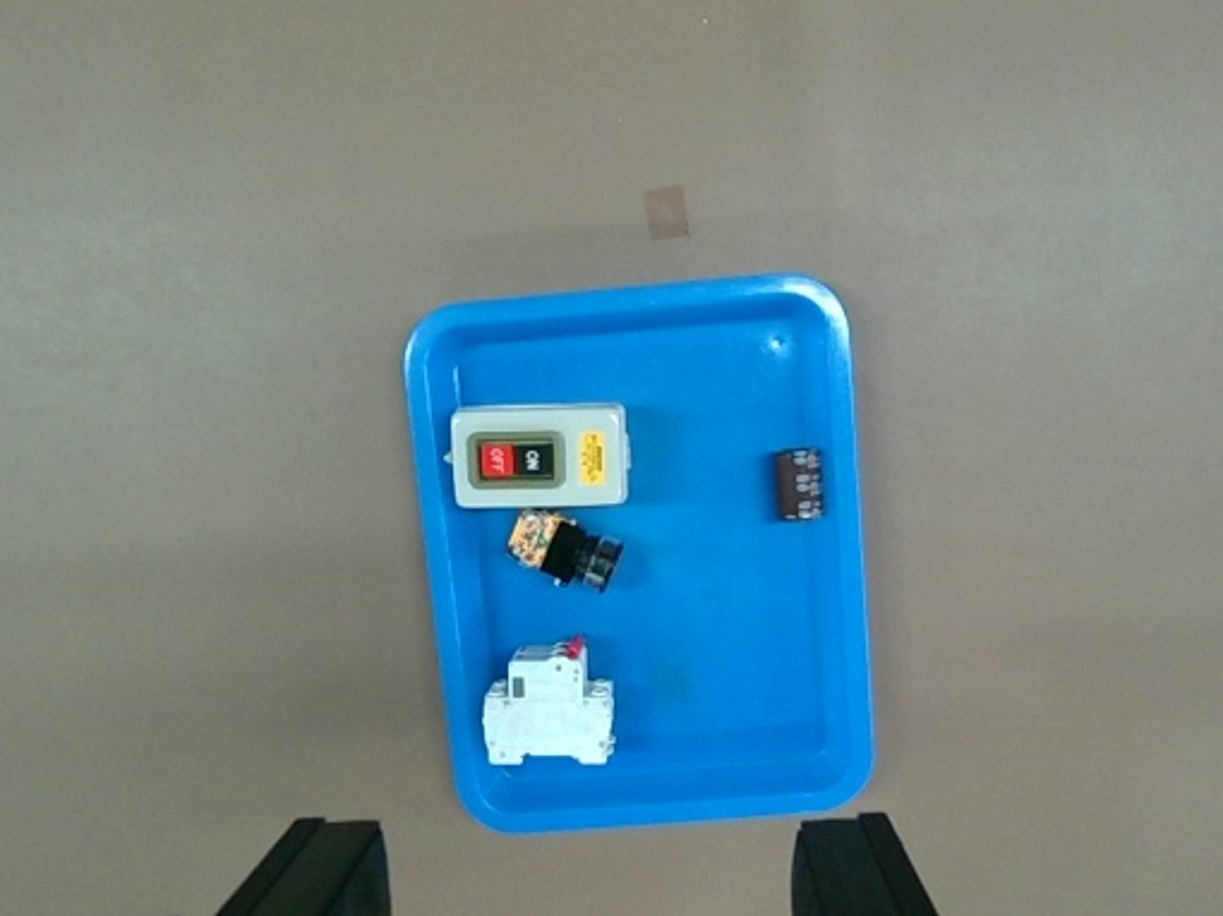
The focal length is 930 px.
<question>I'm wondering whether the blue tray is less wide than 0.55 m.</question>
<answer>Yes.</answer>
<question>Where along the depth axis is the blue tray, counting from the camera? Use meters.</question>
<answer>0.601 m.</answer>
